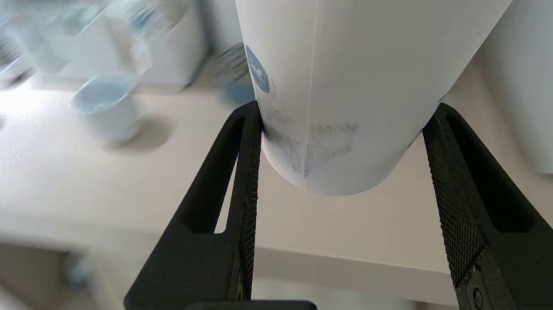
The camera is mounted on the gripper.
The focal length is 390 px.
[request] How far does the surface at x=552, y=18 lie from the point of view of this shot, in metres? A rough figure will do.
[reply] 0.47 metres.
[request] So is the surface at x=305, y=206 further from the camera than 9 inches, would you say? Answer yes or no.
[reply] Yes.
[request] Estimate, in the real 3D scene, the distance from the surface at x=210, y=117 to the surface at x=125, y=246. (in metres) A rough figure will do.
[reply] 0.21 metres.
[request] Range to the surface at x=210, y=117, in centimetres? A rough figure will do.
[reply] 60 centimetres.
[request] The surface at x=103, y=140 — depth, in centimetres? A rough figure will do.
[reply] 59 centimetres.
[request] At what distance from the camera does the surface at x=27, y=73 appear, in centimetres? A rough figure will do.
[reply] 72 centimetres.
